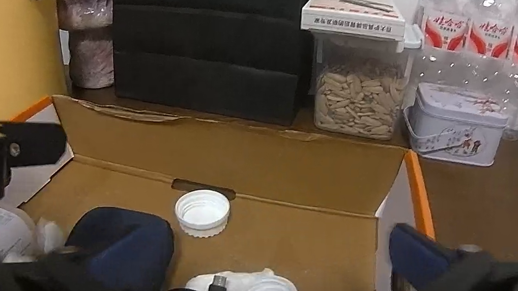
**Question:** Someone wants to drag the cardboard box @ (317, 205) to the white bottle cap @ (201, 212). Do they drag it right or left in the picture?
**Answer:** left

**Question:** Please say whether the white bottle cap @ (201, 212) is narrow enough for gripper fingers that open to 3cm. Answer yes or no.
**Answer:** no

